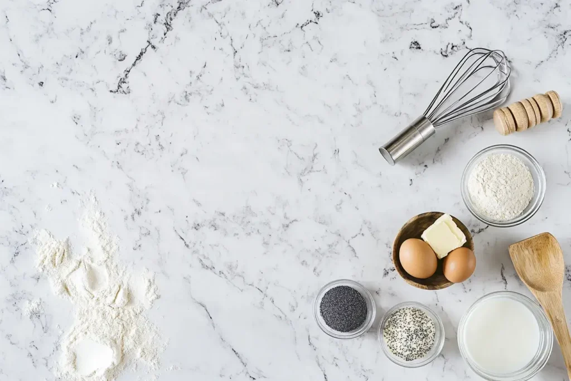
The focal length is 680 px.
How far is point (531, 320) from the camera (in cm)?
89.1
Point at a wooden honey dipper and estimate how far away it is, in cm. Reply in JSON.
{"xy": [527, 113], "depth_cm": 88.9}
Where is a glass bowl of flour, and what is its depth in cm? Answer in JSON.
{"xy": [503, 186], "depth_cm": 88.8}
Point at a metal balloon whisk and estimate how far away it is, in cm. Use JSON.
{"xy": [456, 99], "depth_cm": 93.0}
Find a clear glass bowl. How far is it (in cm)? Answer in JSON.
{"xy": [534, 174], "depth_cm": 91.1}
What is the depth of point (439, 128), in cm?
92.9
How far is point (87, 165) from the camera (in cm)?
95.8
